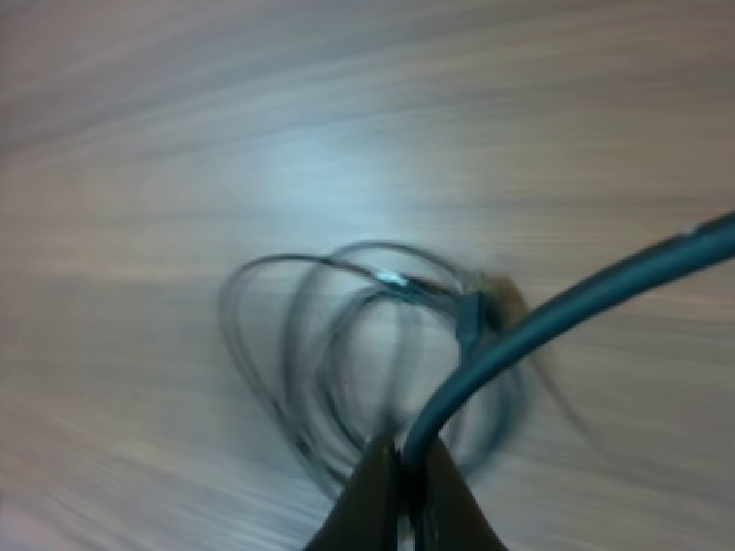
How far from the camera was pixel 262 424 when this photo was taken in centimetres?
35.7

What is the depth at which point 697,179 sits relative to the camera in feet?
0.72

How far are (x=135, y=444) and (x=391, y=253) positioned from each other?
28.8 centimetres

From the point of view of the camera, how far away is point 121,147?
0.46m

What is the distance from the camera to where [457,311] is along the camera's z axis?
27.9 centimetres

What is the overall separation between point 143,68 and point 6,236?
0.26 m

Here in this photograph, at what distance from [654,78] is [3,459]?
0.67 meters

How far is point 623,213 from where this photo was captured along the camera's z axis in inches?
9.31

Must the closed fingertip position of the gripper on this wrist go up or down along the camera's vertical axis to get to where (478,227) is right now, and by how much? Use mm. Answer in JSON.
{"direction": "up", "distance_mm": 62}

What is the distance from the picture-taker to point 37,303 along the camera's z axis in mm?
524

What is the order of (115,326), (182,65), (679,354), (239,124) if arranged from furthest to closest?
(115,326)
(182,65)
(239,124)
(679,354)

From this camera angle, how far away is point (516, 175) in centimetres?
26.6

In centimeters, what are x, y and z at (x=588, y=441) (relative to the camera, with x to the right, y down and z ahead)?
(11.1, 8.4, 24.0)

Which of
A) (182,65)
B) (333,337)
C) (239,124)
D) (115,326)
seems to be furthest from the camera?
(115,326)

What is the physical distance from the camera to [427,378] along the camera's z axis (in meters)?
0.29

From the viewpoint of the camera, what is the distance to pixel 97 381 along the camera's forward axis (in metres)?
0.46

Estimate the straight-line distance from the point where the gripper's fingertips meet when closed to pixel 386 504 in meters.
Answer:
0.03

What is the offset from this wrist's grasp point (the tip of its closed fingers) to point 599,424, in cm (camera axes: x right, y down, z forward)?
(10.8, 4.0, 14.3)

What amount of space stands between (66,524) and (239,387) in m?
0.26

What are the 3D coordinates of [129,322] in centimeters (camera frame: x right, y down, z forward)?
(-20.3, 4.0, 44.2)

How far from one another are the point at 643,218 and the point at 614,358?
7.1cm

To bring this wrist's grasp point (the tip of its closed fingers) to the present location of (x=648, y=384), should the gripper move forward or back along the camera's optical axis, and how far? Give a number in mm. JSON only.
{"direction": "forward", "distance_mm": 132}

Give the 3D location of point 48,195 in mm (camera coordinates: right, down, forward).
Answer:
(-320, -81, 524)

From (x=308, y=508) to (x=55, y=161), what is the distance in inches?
16.77

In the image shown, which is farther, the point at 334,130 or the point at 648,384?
the point at 334,130

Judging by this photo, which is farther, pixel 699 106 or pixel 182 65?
pixel 182 65

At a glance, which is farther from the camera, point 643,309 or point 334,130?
point 334,130
